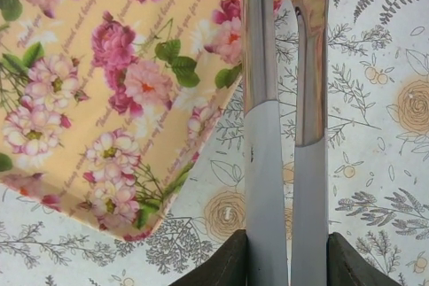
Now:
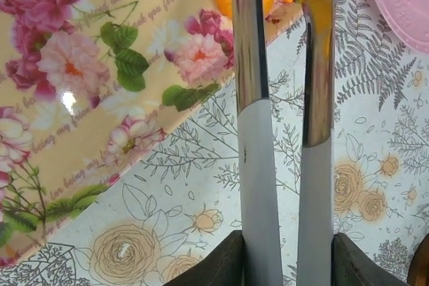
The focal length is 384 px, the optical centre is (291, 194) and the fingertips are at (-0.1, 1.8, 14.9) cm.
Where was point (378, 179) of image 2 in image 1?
out of view
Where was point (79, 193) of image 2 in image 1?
[178, 175]
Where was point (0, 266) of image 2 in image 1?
[143, 238]
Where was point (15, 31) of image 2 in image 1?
[106, 76]
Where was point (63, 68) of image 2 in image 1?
[141, 89]
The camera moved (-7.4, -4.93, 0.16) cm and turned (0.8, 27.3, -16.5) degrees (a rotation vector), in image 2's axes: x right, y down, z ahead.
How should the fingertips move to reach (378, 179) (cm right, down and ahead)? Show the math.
Same point in image 1: out of view, so can't triangulate
Estimated depth ≈ 33.8 cm
Right of the camera = (x - centre x) * depth / focal length = (378 - 291) * 33.8 / 384 = 7.7 cm
Down from the camera = (y - centre y) * depth / focal length = (179 - 194) * 33.8 / 384 = -1.3 cm
Offset = (right, down, depth) - fingertips = (7.7, -1.3, 33.8) - (-0.1, 1.8, 14.9) = (7.8, -3.1, 18.9) cm
Between the fingers? no
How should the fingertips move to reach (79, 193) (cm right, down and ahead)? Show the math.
Same point in image 1: (178, 175)
Lens distortion: small
Corrected for the turn = (178, 175) rotated by (-0.8, -27.3, 16.5) degrees = (-58, 102)
Disparity in x = -58 - 79 = -137 px
Pixels from centre = -58 - 291 = -349 px
Depth = (focal length * move right - pixels from centre * move ahead) / disparity = (384 * (-7.4) - (-349) * 0.16) / (-137) = (-2841.6 - (-55.84)) / (-137) = -2785.76 / (-137) = 20.3 cm
Right of the camera = (x - centre x) * depth / focal length = (79 - 291) * 20.3 / 384 = -11.2 cm
Down from the camera = (y - centre y) * depth / focal length = (193 - 194) * 20.3 / 384 = -0.1 cm
Offset = (right, down, depth) - fingertips = (-11.2, -0.1, 20.3) - (-0.1, 1.8, 14.9) = (-11.1, -1.9, 5.4) cm
Between the fingers? no
